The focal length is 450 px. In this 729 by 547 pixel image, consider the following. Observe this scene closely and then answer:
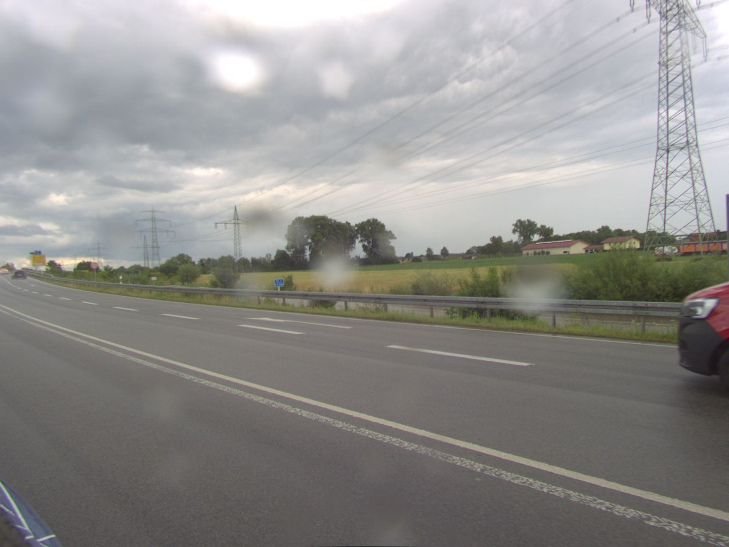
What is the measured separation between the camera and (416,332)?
1152 cm

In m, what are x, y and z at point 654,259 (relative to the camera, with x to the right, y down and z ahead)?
(18.14, -0.86, 28.25)

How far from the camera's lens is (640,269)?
27316mm

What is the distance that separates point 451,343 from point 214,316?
10351mm

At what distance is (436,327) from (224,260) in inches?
962

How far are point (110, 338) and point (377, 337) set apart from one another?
6.55m

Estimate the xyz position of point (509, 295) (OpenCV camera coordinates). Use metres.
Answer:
(4.65, 0.69, 14.58)

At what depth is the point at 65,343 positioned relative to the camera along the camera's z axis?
1029 cm

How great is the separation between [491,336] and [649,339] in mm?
3265

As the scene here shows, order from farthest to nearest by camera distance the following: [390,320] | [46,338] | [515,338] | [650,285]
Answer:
[650,285], [390,320], [46,338], [515,338]

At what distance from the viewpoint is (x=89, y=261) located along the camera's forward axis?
144ft

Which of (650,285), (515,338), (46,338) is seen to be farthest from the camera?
(650,285)

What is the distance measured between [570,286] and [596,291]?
178cm

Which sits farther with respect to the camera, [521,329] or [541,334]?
[521,329]

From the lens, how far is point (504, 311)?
15.0 meters

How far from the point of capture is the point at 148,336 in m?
11.4

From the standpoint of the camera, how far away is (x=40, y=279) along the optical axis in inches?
3016

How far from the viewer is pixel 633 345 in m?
9.01

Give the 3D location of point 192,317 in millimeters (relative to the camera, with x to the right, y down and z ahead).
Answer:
(-6343, 1569, 16828)

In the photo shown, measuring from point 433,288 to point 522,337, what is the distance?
91.1ft

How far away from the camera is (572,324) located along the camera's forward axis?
12.2 m

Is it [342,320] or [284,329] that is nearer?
[284,329]

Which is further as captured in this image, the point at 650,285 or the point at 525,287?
the point at 650,285
